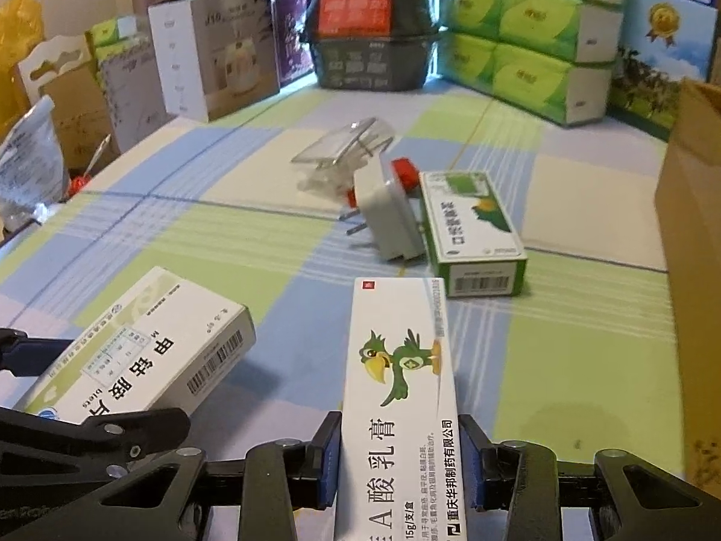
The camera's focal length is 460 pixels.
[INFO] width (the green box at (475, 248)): 58 mm.
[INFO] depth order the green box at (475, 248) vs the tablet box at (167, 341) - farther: The green box.
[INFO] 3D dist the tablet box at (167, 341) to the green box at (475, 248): 182 mm.
